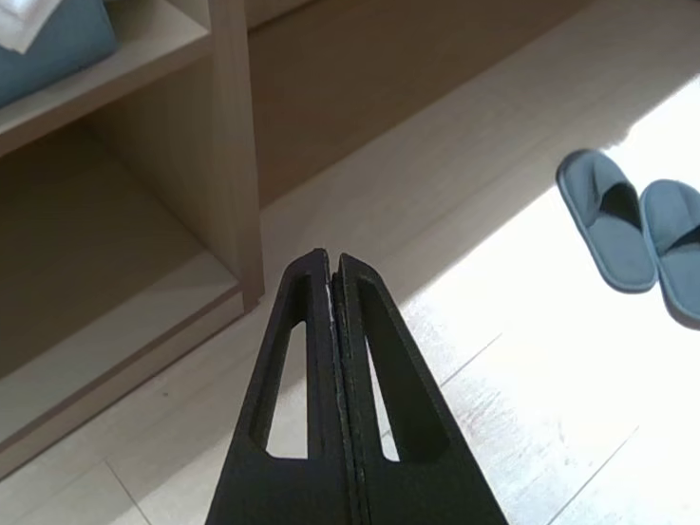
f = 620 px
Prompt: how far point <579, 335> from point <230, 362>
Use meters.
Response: approx. 0.476 meters

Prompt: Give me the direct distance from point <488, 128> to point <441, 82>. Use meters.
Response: approx. 0.144 meters

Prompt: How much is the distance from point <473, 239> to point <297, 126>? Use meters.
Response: approx. 0.369 meters

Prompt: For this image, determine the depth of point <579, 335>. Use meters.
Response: approx. 0.877 meters

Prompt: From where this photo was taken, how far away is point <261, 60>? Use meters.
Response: approx. 1.199 meters

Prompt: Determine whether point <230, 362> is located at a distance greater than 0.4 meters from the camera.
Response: yes

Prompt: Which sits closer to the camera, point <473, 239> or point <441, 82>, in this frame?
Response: point <473, 239>

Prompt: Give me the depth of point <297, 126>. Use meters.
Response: approx. 1.099 meters

